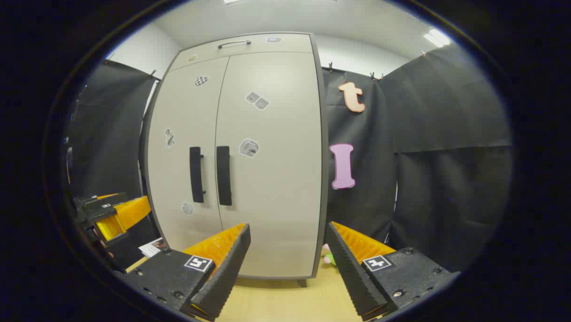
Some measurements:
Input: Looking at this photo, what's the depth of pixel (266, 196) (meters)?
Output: 0.342 meters.
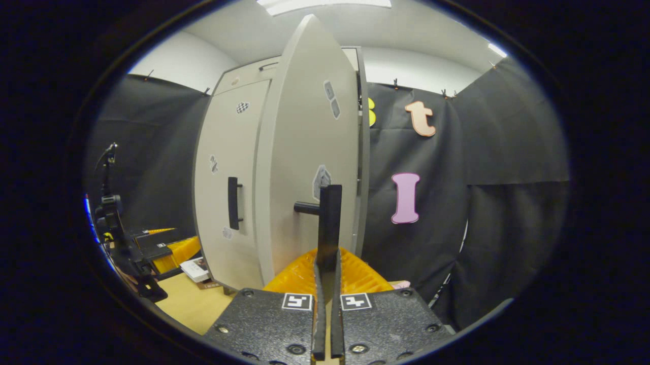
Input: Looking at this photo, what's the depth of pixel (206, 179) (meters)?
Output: 0.373 meters.
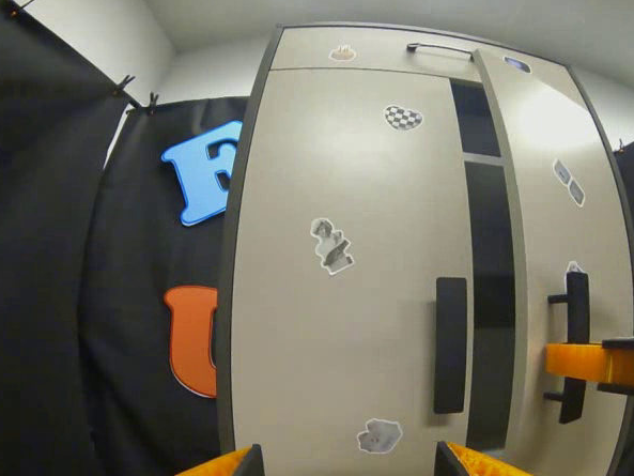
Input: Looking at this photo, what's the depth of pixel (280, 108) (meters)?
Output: 0.398 meters.
